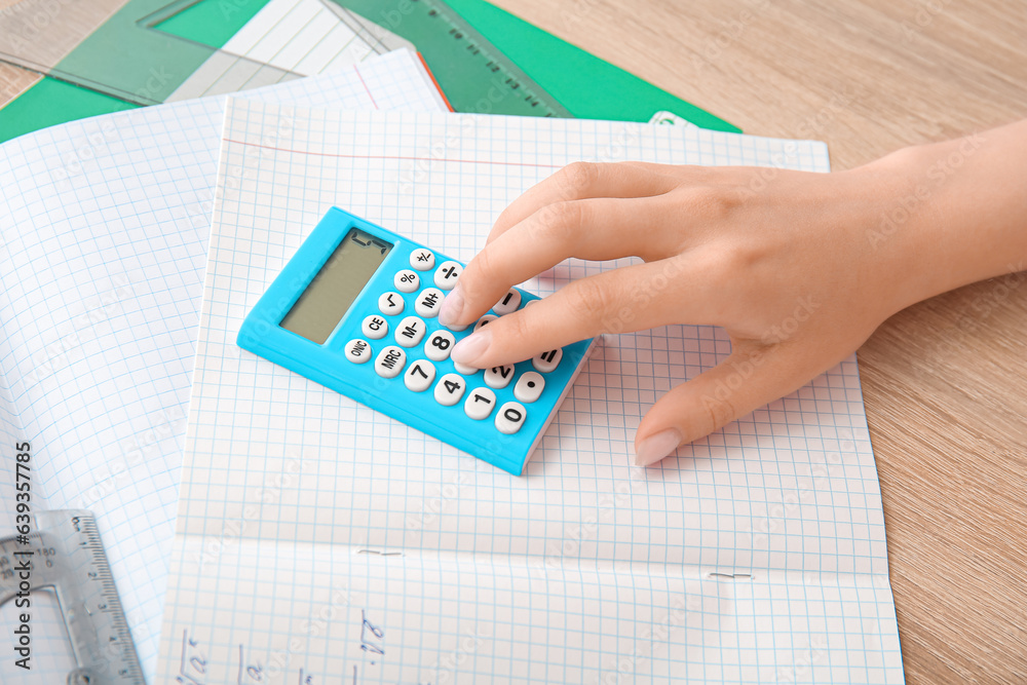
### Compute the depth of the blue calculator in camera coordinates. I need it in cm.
Approximately 24.9 cm.

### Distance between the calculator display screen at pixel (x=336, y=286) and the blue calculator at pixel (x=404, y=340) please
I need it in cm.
Around 2.8 cm, point to point.

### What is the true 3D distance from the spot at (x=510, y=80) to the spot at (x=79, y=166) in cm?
The distance is about 16.2 cm.

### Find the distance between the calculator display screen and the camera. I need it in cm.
25.6 cm or so.

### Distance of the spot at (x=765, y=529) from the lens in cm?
Looks like 23.7 cm.

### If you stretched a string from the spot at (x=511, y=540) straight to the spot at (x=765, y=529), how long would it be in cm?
7.3 cm

